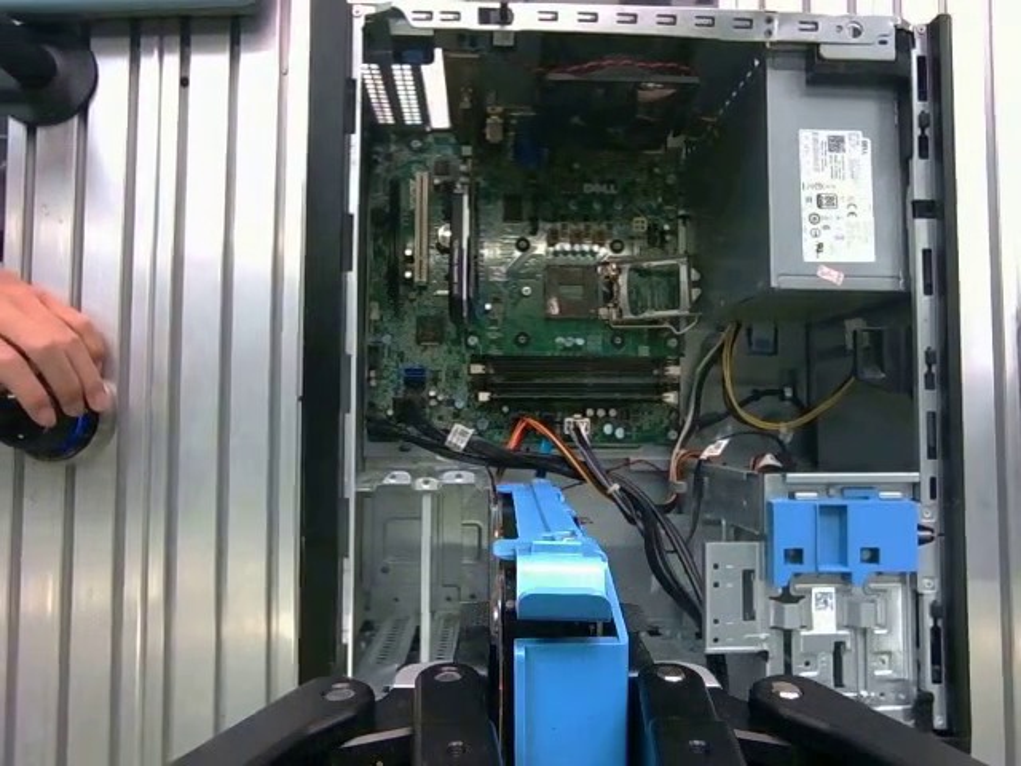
(1) To get to the small square chip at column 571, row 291, does the bright blue bracket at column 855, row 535 need to travel up or down in the frame?
Solution: up
(2) To bring the small square chip to the bright blue bracket, should the robot move it toward the left or the right side of the image?
Solution: right
(3) is the small square chip less than 10 cm across
Solution: yes
(4) Does moving the bright blue bracket to where the small square chip is mean moving it farther from the camera or closer to the camera?
Solution: farther
